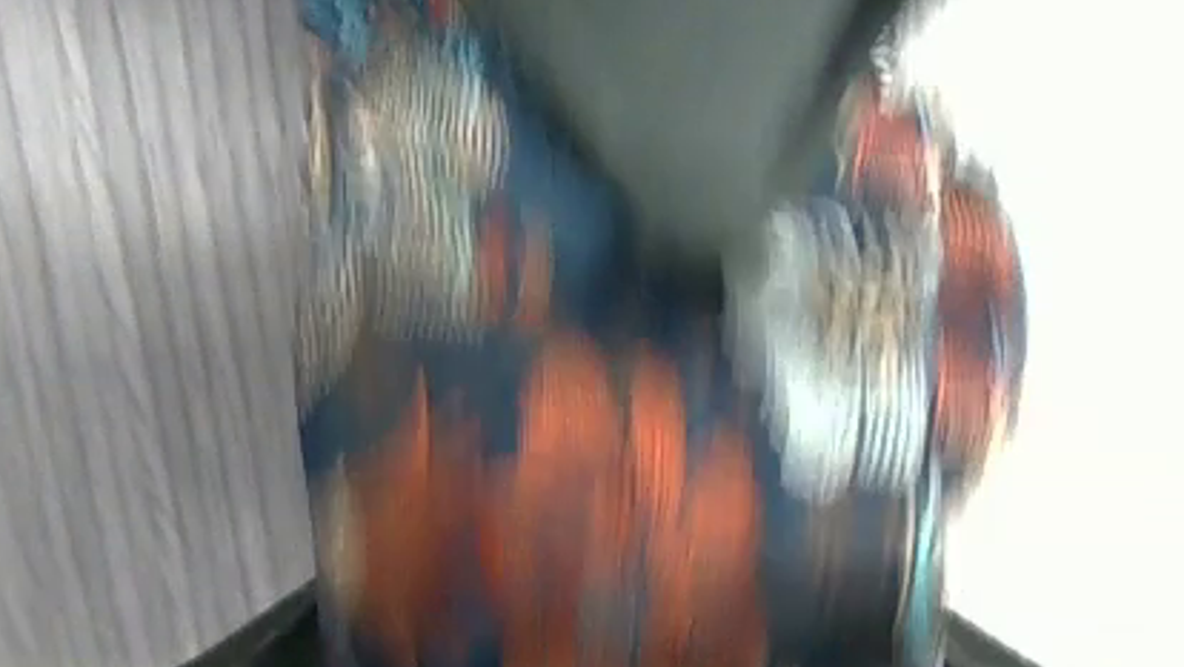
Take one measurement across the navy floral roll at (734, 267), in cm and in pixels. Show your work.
True size ≈ 6.1 cm
Endpoints: (311, 274), (1017, 263)
Size in pixels = sqrt((1017 - 311)^2 + (274 - 263)^2) = 706 px
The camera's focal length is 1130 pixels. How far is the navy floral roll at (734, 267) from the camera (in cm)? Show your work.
Distance = focal length * true size / size in pixels = 1130 * 6.1 / 706 = 9.8 cm
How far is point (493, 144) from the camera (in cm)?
9.1
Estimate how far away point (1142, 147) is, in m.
0.144
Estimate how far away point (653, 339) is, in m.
0.092
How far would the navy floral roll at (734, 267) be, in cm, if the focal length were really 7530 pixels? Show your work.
Distance = focal length * true size / size in pixels = 7530 * 6.1 / 706 = 65.1 cm
